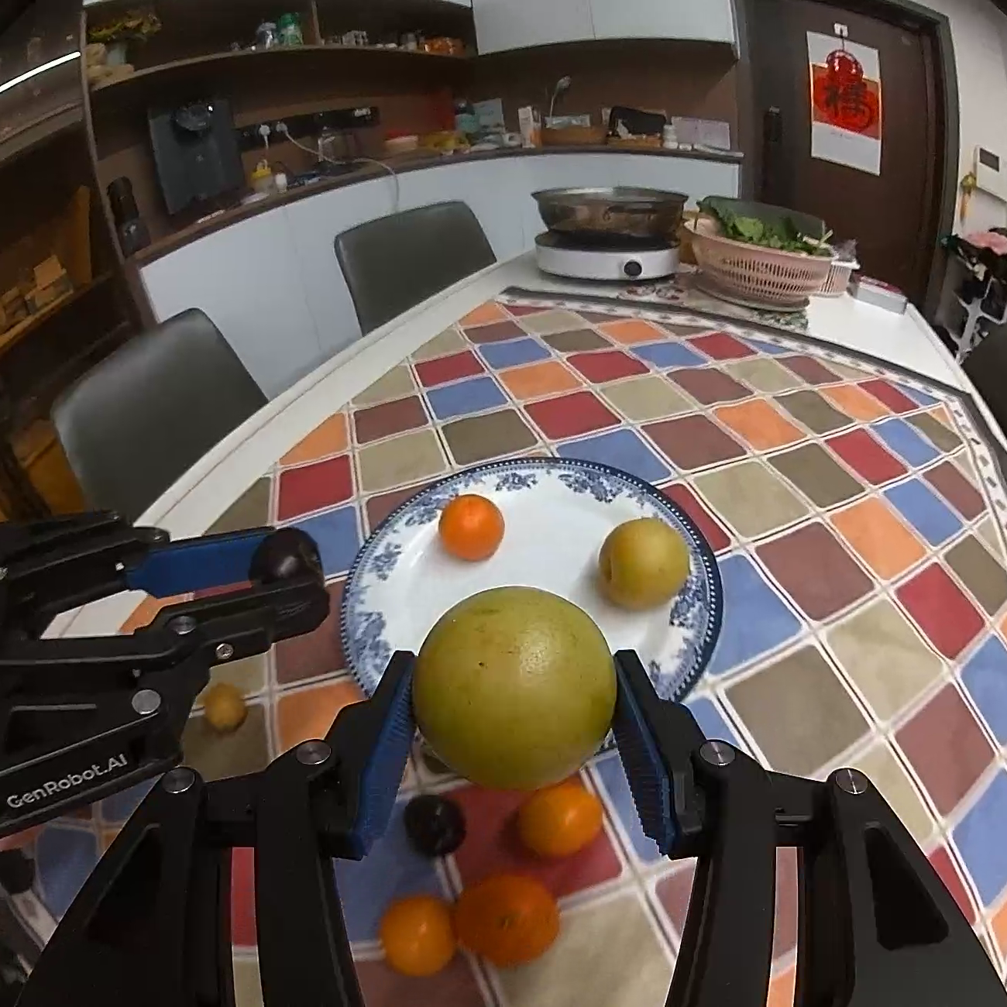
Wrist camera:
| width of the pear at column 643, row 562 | 49 mm |
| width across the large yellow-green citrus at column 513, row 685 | 42 mm |
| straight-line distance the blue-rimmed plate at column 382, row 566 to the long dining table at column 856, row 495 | 356 mm |
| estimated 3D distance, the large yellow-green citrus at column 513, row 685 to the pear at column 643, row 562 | 161 mm |
